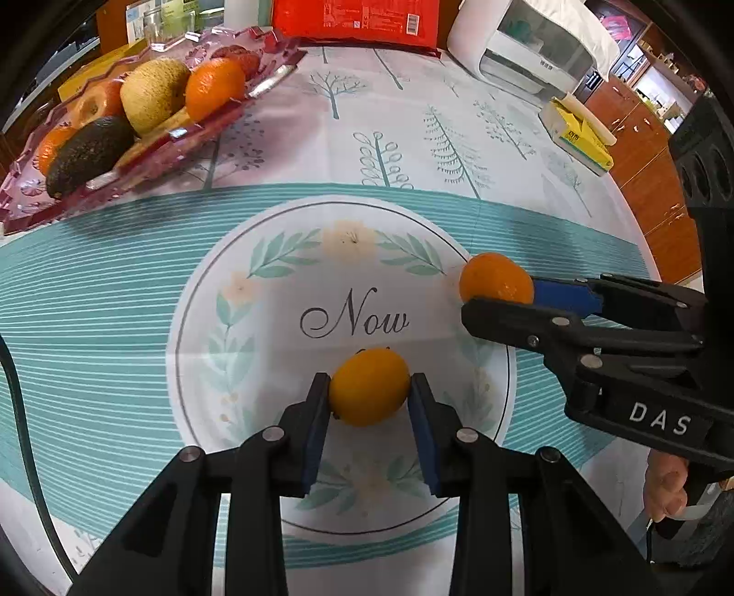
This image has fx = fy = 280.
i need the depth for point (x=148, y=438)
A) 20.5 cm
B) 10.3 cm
B
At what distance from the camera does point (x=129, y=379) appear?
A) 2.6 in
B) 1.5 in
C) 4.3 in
C
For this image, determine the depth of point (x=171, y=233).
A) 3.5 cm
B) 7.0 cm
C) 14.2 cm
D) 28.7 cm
C
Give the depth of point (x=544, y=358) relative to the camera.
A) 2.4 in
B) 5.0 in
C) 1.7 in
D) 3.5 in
D
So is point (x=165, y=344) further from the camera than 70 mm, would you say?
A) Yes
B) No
A
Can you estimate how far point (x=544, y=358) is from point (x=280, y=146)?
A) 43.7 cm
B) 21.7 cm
B
